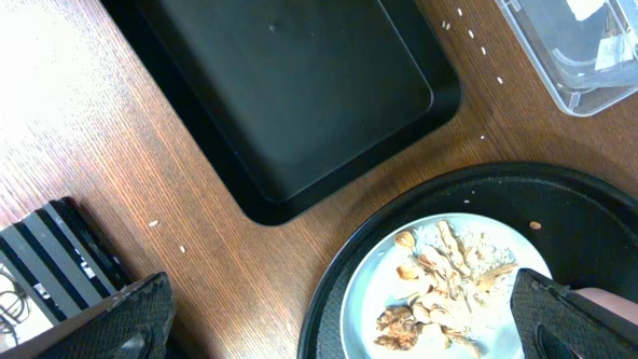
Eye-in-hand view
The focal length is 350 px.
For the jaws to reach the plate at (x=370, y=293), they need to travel twenty-two millimetres to the right, one hundred fifty-eight millimetres down and one hundred fifty millimetres forward.
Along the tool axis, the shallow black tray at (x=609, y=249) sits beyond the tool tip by one hundred eighty millimetres.
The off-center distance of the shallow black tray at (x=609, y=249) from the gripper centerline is two hundred forty-one millimetres to the right.
